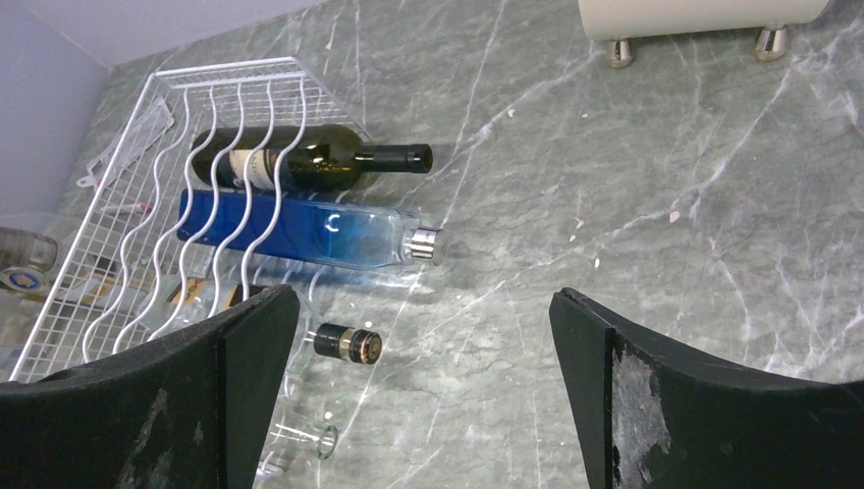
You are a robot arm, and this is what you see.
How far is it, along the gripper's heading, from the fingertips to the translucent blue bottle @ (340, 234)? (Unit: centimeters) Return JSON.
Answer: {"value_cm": 18.7}
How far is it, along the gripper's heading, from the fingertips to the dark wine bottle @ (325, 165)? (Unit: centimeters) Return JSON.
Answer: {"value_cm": 27.4}
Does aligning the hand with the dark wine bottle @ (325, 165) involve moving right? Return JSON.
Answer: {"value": false}
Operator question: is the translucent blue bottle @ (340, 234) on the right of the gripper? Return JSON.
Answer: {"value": false}
